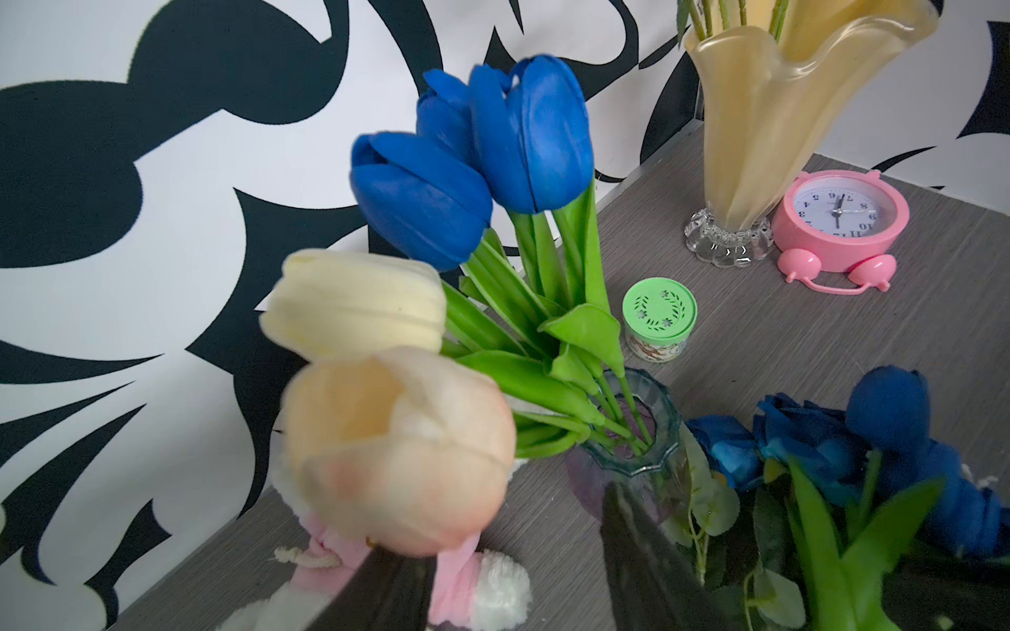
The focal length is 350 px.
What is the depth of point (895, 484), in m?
0.20
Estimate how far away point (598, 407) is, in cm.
18.8
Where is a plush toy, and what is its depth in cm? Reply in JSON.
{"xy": [482, 597], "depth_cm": 25.6}
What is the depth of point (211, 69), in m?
0.22
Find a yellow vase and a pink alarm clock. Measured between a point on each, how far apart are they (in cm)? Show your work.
Yellow vase: at (780, 88), depth ≈ 24.1 cm
Pink alarm clock: at (839, 220), depth ≈ 37.3 cm
Gap in the image plane ≈ 17.1 cm
Depth gap = 37.3 - 24.1 = 13.2 cm
Total distance = √(gap in the image plane² + depth gap²) = √(17.1² + 13.2²) = 21.6 cm
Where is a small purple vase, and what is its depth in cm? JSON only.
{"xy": [647, 471], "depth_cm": 19.6}
